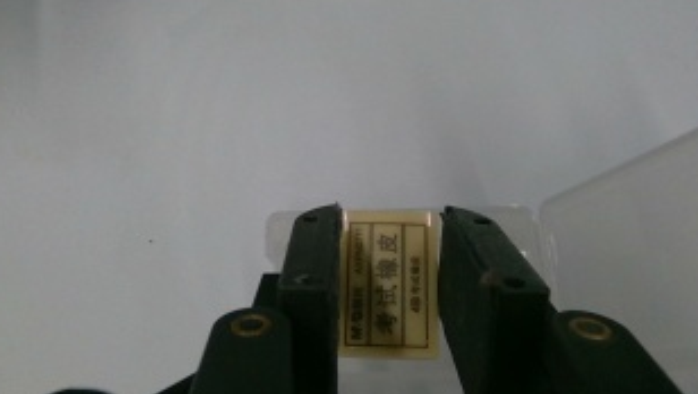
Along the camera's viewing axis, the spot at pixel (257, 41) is 0.181 meters out.
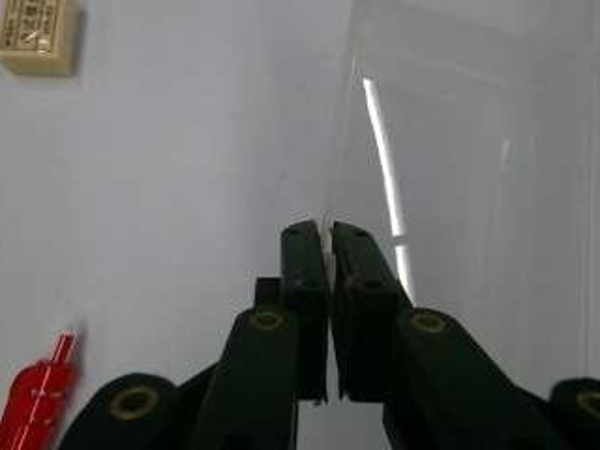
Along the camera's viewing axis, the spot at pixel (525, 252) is 0.112 meters out.
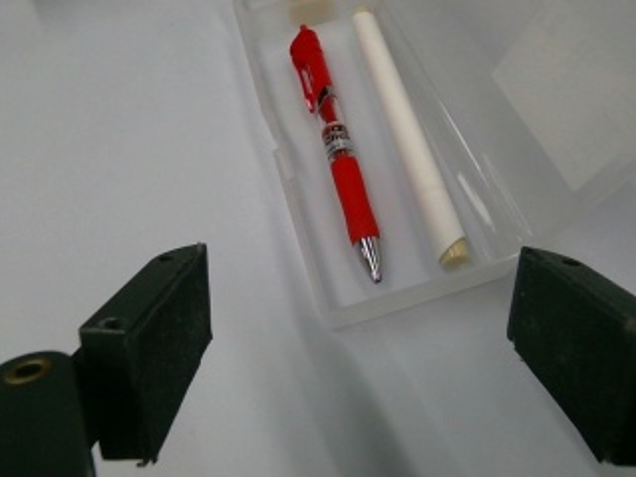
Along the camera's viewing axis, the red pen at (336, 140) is 0.182 meters out.
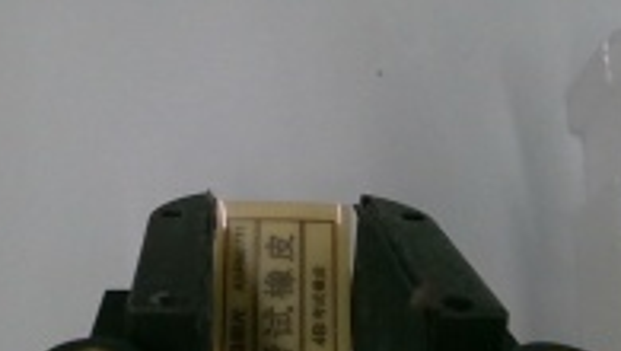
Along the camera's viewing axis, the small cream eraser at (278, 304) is 0.096 meters out.
